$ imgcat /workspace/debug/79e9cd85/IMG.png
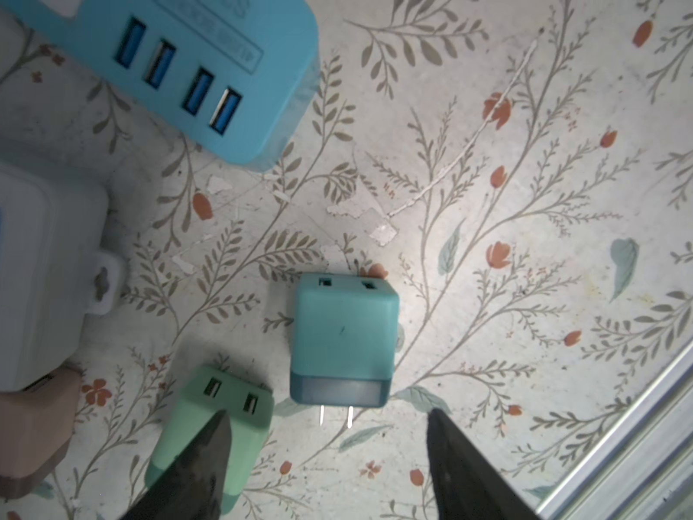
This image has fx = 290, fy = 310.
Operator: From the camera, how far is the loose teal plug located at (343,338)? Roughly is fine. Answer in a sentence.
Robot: Seen from the camera, the loose teal plug located at (343,338) lies at a depth of 111 millimetres.
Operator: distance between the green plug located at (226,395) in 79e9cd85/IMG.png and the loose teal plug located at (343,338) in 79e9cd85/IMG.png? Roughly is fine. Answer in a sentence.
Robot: Between the green plug located at (226,395) in 79e9cd85/IMG.png and the loose teal plug located at (343,338) in 79e9cd85/IMG.png, the distance is 60 millimetres.
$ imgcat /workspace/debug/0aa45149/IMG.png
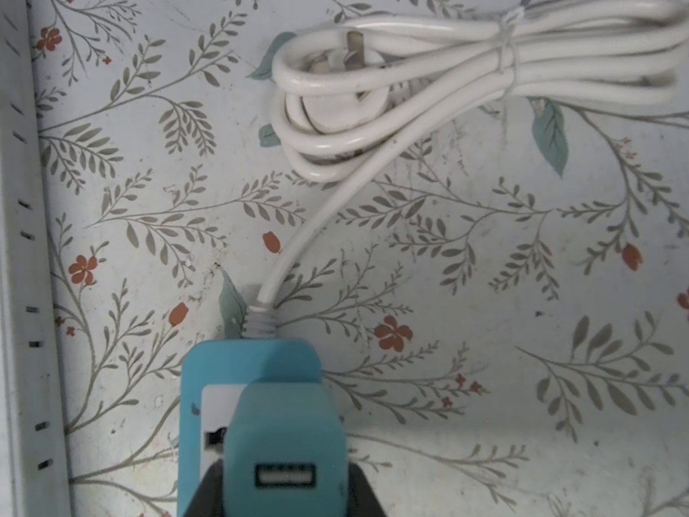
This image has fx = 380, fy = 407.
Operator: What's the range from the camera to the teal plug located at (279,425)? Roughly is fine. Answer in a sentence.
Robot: The distance from the camera to the teal plug located at (279,425) is 76 millimetres.
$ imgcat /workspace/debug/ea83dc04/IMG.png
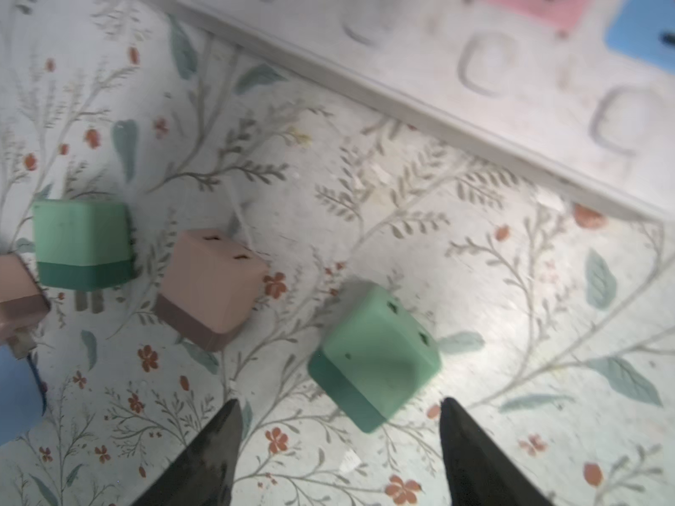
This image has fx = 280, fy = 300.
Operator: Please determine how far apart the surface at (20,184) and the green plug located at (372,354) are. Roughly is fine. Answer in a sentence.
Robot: Going straight from the surface at (20,184) to the green plug located at (372,354) covers 250 millimetres.
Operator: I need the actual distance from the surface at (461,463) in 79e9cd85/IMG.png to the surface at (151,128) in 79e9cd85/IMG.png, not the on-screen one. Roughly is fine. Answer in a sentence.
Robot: The Euclidean distance from the surface at (461,463) in 79e9cd85/IMG.png to the surface at (151,128) in 79e9cd85/IMG.png measures 148 millimetres.
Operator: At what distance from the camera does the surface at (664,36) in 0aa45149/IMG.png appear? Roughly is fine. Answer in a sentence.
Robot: The z-distance from the camera to the surface at (664,36) in 0aa45149/IMG.png is 166 millimetres.
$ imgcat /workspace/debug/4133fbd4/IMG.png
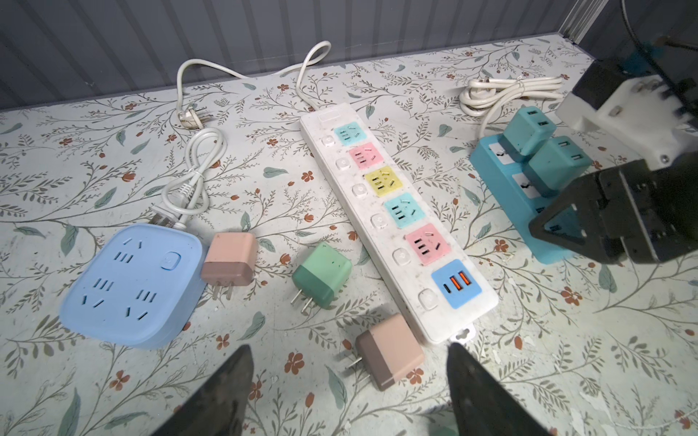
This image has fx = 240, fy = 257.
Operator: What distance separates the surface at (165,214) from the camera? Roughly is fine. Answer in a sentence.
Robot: The camera is separated from the surface at (165,214) by 267 millimetres.
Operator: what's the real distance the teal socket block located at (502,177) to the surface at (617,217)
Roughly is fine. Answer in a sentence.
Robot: A string stretched from the teal socket block located at (502,177) to the surface at (617,217) would measure 124 millimetres.
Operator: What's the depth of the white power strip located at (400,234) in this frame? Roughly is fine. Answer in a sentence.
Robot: Along the camera's viewing axis, the white power strip located at (400,234) is 248 millimetres out.
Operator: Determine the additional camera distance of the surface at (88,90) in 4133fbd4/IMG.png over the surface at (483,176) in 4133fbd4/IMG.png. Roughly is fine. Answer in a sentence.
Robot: The range offset of the surface at (88,90) in 4133fbd4/IMG.png beyond the surface at (483,176) in 4133fbd4/IMG.png is 102 millimetres.
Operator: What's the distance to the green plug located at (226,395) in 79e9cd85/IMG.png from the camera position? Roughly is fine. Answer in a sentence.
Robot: The green plug located at (226,395) in 79e9cd85/IMG.png has a depth from the camera of 125 millimetres.
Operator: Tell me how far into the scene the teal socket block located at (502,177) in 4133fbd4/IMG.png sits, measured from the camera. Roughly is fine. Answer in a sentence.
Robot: The distance from the camera to the teal socket block located at (502,177) in 4133fbd4/IMG.png is 291 millimetres.
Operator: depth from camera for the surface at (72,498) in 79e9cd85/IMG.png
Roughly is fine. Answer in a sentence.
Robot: The surface at (72,498) in 79e9cd85/IMG.png lies at roughly 145 millimetres from the camera.
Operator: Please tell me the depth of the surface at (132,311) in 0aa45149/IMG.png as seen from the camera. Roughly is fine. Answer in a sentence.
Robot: The surface at (132,311) in 0aa45149/IMG.png is at a depth of 150 millimetres.
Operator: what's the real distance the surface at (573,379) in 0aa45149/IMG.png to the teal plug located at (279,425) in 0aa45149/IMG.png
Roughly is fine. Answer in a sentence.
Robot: As the crow flies, the surface at (573,379) in 0aa45149/IMG.png to the teal plug located at (279,425) in 0aa45149/IMG.png is 141 millimetres.
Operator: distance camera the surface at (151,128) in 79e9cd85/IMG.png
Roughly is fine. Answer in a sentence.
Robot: The surface at (151,128) in 79e9cd85/IMG.png lies at roughly 112 millimetres from the camera.
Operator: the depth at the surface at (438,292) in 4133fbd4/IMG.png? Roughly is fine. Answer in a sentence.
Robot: The distance from the camera to the surface at (438,292) in 4133fbd4/IMG.png is 219 millimetres.
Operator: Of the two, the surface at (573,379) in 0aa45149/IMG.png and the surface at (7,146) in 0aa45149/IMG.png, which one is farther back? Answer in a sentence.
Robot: Of the pair the surface at (573,379) in 0aa45149/IMG.png and the surface at (7,146) in 0aa45149/IMG.png, the one farther out is the surface at (573,379) in 0aa45149/IMG.png.
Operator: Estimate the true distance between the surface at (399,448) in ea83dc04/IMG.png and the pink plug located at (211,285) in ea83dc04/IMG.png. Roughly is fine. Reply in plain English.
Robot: Straight-line distance, the surface at (399,448) in ea83dc04/IMG.png to the pink plug located at (211,285) in ea83dc04/IMG.png: 123 millimetres.
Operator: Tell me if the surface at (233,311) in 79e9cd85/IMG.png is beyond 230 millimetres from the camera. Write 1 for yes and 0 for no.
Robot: 0
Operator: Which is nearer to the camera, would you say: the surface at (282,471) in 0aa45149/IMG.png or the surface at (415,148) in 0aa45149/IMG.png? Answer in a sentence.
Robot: Checking the surface at (282,471) in 0aa45149/IMG.png against the surface at (415,148) in 0aa45149/IMG.png, the one with less depth is the surface at (282,471) in 0aa45149/IMG.png.
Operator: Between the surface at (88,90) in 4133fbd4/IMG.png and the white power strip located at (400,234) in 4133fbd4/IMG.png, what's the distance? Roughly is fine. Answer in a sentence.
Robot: As the crow flies, the surface at (88,90) in 4133fbd4/IMG.png to the white power strip located at (400,234) in 4133fbd4/IMG.png is 575 millimetres.
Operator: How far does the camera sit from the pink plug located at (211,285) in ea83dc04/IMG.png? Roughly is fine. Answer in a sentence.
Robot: The photo places the pink plug located at (211,285) in ea83dc04/IMG.png at a depth of 132 millimetres.
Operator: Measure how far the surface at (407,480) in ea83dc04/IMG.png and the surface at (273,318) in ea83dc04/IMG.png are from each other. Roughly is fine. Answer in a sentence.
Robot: The actual distance between the surface at (407,480) in ea83dc04/IMG.png and the surface at (273,318) in ea83dc04/IMG.png is close to 107 millimetres.
